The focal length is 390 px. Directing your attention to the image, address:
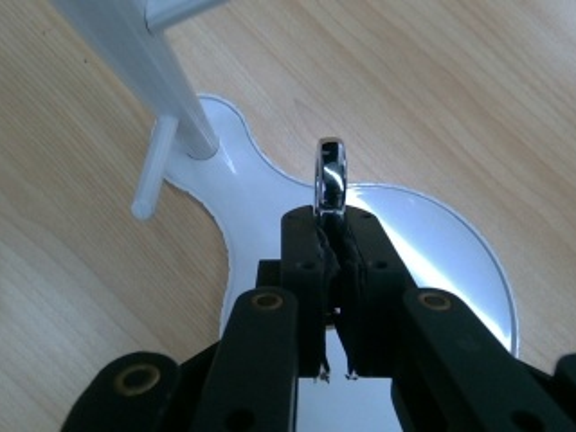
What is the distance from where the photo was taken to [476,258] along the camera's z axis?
22.4cm

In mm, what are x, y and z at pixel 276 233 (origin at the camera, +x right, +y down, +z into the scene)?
(-7, 10, 224)

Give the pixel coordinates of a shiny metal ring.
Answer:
(330,177)

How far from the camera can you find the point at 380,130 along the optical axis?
240mm

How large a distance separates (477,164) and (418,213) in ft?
0.174

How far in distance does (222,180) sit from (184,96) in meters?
0.083

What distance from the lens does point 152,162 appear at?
133 millimetres

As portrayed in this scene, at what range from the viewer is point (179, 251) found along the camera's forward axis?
9.18 inches

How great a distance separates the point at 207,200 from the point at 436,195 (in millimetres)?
137

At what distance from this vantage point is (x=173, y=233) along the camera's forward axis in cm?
23.4

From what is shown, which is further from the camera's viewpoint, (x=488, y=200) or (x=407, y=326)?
(x=488, y=200)

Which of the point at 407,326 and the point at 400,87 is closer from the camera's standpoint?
the point at 407,326

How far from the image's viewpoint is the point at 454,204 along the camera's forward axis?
0.237 m

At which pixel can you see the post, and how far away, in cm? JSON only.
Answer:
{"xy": [135, 54], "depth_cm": 10.9}

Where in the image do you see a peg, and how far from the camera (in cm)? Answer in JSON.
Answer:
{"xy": [153, 166], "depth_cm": 13.2}

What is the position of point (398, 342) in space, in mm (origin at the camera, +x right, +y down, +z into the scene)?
(22, 25, 76)

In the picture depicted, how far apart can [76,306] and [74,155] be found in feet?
0.296

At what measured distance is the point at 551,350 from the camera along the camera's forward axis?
0.758 feet

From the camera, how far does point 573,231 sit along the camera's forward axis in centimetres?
23.7
